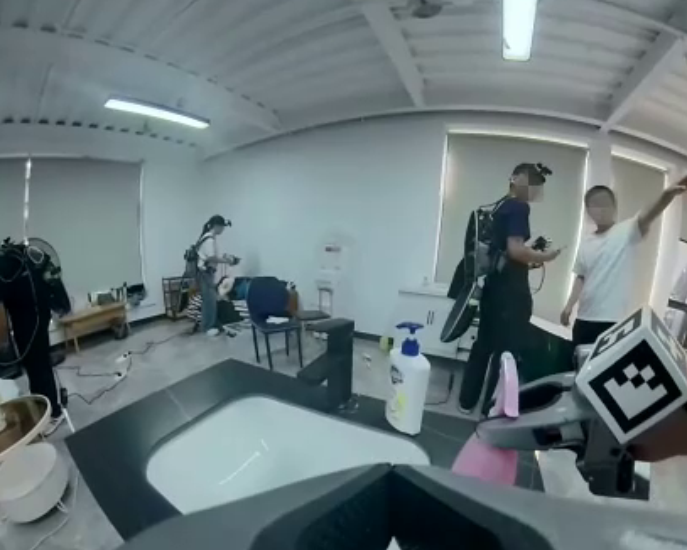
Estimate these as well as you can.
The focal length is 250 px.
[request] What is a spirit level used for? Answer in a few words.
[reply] Checking whether a surface is level.
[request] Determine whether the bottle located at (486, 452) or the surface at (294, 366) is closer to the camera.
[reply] the bottle located at (486, 452)
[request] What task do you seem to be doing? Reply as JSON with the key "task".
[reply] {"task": "handling a pink object at the sink counter"}
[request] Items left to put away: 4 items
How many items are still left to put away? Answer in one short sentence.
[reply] There are 4 items left to put away.
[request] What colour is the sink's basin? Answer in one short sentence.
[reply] The basin is white.
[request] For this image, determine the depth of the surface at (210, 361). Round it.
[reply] roughly 2.4 meters
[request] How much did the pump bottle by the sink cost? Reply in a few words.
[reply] Can't tell from the photo.
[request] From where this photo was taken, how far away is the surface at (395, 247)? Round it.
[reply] roughly 2.9 meters
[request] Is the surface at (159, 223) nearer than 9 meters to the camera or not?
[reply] yes
